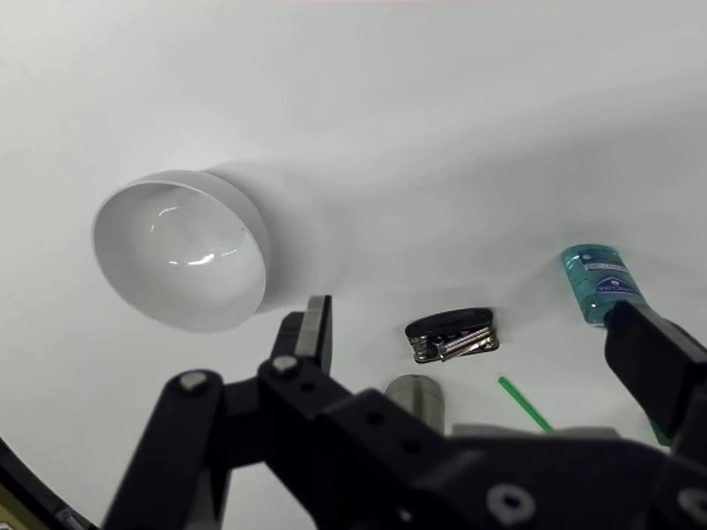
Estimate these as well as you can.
The bottle near [602, 278] vs the small black multitool near [454, 334]: is the first one nearer the camera?
=> Yep.
what depth is pixel [434, 177] at
Give it in centimetres.
=> 43.6
What's the as-the-crow-flies distance from the bottle near [602, 278] to the small black multitool near [454, 334]? Give it in centimetres.
=> 14.8
How far does pixel [475, 202] lie from the point of view of this shot? Give it in centimetres.
=> 44.4
which of pixel [594, 410] and pixel [56, 88] does the camera see from farther away
=> pixel [594, 410]
